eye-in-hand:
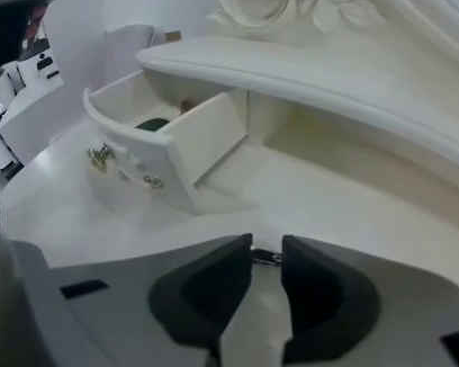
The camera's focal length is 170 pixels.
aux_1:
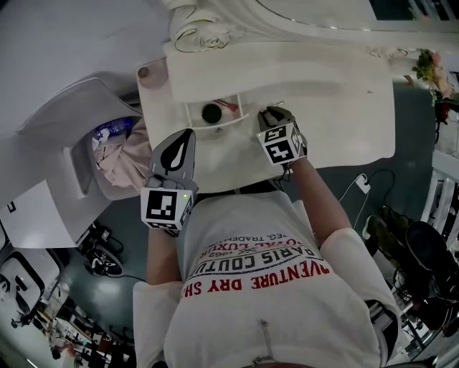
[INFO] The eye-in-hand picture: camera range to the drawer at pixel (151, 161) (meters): 0.096
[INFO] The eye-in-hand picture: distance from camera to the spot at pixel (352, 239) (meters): 0.111
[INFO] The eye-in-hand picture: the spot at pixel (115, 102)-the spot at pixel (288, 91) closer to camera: spot at pixel (288, 91)
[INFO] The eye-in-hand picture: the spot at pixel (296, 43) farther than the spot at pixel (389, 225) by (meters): 0.040
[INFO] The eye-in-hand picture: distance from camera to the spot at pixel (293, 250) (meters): 0.090
